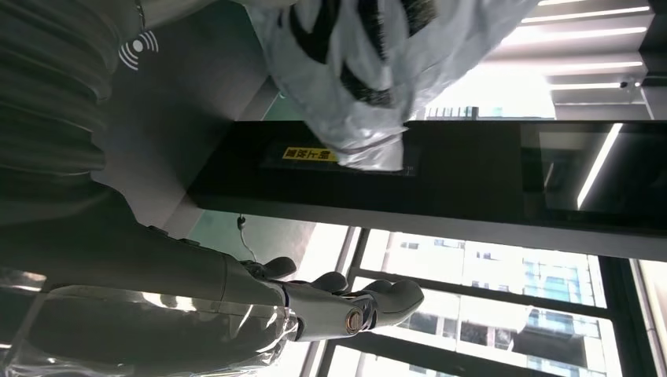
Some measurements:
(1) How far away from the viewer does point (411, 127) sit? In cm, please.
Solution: 41.6 centimetres
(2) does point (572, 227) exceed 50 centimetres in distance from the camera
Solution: nope
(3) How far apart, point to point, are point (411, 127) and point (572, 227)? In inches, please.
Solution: 7.9 inches
